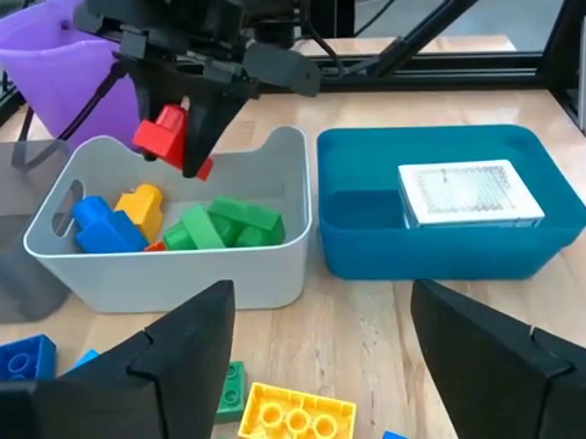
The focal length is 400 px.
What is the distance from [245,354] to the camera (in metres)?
0.28

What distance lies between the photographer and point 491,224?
28.5 centimetres

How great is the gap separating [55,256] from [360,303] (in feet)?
0.71

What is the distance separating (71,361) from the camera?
282 millimetres

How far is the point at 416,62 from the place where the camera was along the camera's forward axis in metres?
0.54

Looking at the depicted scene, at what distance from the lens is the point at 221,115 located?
0.27 metres

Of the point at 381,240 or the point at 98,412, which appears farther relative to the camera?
the point at 381,240

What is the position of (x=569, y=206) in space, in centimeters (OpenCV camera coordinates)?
(19.6, -0.9, 28.4)

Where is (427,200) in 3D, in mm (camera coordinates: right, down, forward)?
(101, -14, 299)

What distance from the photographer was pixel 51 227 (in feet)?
0.94

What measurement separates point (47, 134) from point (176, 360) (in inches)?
20.82

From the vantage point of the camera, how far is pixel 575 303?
30.0cm

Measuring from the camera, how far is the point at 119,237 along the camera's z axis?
30.0cm

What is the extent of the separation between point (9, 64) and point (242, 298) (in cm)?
31.0

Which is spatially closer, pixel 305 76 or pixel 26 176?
pixel 305 76

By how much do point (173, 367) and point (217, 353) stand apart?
0.02 m

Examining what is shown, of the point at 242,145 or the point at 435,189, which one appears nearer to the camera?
the point at 435,189
